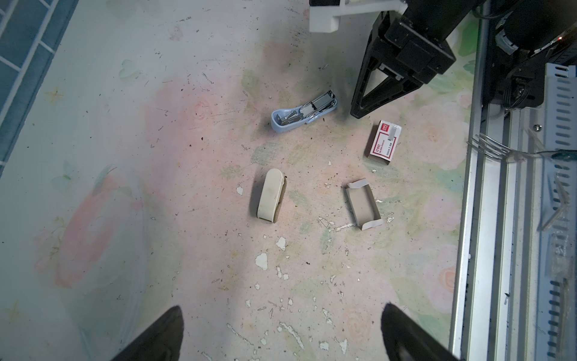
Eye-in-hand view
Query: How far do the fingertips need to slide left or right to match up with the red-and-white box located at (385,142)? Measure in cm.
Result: right by 15.0 cm
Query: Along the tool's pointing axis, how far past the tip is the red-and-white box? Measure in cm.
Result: 22.1 cm
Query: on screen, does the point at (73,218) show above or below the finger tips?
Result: above
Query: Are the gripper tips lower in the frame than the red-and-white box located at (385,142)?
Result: yes
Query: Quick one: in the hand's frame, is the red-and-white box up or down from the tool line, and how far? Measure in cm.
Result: up by 2.5 cm
